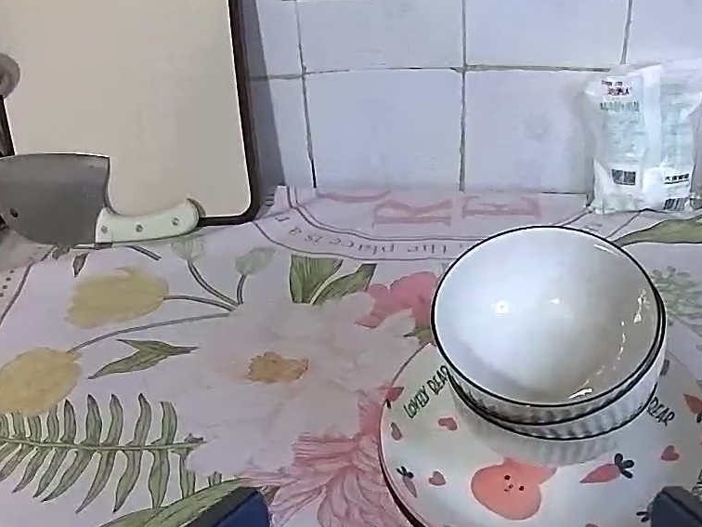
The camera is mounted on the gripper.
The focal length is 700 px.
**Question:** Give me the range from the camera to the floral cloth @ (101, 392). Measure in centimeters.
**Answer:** 49.3

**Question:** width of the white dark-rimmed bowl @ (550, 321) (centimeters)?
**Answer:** 12.6

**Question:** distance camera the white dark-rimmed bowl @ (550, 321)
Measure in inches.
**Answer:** 16.3

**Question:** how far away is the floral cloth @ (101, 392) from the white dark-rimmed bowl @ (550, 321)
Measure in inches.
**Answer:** 13.6

